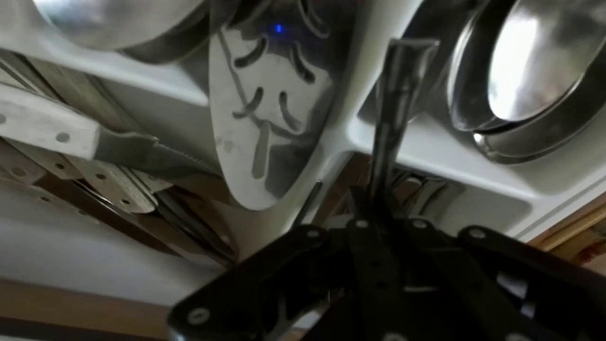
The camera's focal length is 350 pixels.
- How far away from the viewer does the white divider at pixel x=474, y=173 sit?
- 6.7 in.
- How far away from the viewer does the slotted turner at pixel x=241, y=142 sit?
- 5.5 in.
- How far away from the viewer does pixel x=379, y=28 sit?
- 4.8 in.
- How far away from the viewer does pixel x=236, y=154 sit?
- 5.6 in.
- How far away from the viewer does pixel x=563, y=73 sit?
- 5.5 in.
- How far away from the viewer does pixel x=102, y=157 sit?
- 7.0 in.
